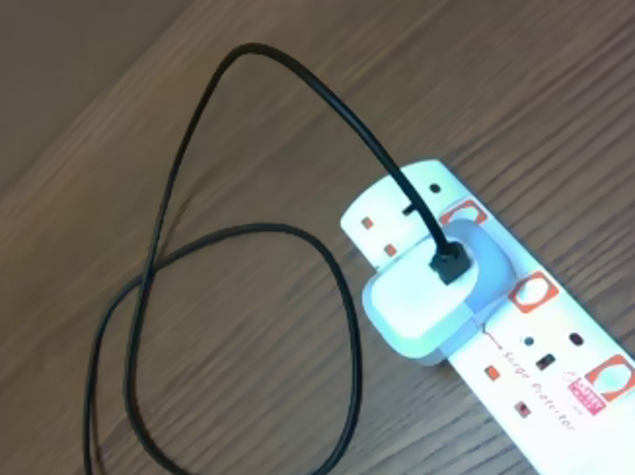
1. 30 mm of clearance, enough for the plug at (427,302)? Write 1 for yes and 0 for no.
0
